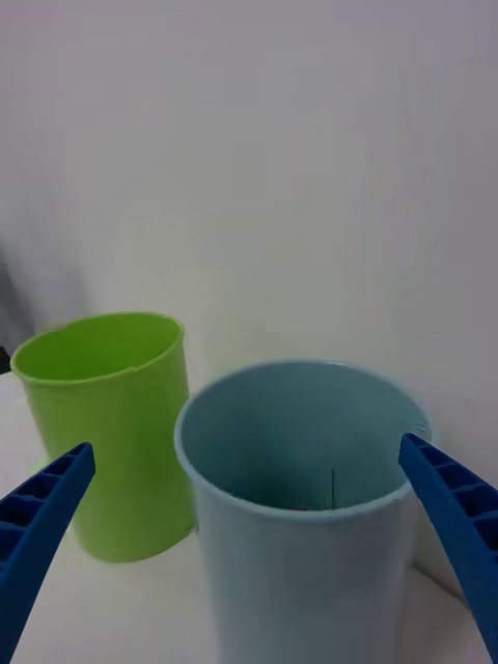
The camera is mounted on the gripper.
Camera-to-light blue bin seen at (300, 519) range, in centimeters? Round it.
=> About 19 cm.
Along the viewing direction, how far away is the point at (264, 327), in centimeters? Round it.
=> About 49 cm.
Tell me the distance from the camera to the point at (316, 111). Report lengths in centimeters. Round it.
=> About 35 cm.
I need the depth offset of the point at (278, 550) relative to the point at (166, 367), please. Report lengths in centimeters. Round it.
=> About -17 cm.
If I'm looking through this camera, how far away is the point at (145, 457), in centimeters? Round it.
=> About 39 cm.
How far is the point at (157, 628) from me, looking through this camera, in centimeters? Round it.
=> About 36 cm.
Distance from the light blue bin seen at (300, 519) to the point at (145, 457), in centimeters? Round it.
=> About 23 cm.
